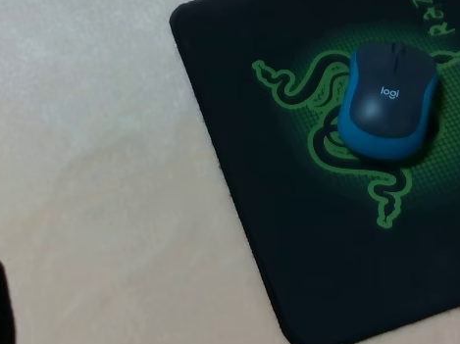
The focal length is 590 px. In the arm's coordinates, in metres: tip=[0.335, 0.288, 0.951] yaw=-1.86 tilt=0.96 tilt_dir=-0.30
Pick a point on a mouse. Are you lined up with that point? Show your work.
Mouse: at (385, 105)
Spot straight below the gripper: below the picture
Error right in the picture: about 0.096 m
Error up in the picture: about 0.177 m
Picture right, in the arm's axes = (cos(yaw), sin(yaw)) = (cos(-1.86), sin(-1.86)) = (-0.285, -0.958)
Picture up, in the arm's axes = (-sin(yaw), cos(yaw)) = (0.958, -0.285)
Move = error right * picture right + error up * picture up = 0.096 * (-0.285, -0.958) + 0.177 * (0.958, -0.285) = (0.142, -0.142) m
New position = tip + move = (0.335, 0.288) + (0.142, -0.142) = (0.477, 0.146) m
Length of the move = sqrt(0.142^2 + (-0.142)^2) = 0.201 m
Lined up (within 0.02 m)? 0.201 >= 0.02, so no
